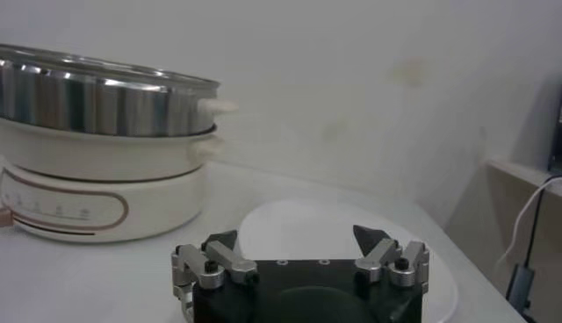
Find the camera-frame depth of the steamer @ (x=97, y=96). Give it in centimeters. 31.1 centimeters
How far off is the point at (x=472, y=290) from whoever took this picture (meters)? 0.430 meters
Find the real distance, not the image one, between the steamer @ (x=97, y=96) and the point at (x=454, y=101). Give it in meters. 0.752 meters
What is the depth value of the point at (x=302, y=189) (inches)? 28.1 inches
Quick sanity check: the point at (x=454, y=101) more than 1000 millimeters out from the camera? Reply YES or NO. NO
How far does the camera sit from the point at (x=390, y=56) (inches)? 27.7 inches
